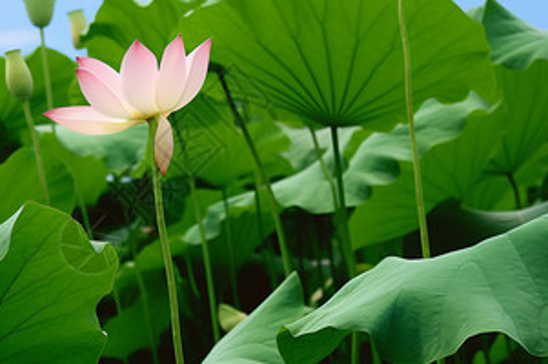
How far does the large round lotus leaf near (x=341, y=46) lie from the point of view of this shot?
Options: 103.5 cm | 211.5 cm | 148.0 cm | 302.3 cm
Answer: 211.5 cm
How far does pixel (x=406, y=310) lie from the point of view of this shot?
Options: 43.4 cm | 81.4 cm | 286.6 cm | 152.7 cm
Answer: 152.7 cm
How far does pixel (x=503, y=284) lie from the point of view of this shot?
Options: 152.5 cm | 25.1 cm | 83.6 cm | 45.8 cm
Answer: 152.5 cm
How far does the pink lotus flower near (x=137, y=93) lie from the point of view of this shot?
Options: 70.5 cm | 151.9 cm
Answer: 151.9 cm
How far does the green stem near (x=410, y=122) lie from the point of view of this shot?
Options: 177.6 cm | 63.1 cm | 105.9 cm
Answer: 177.6 cm
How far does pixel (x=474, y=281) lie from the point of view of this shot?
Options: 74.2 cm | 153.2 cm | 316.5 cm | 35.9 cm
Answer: 153.2 cm
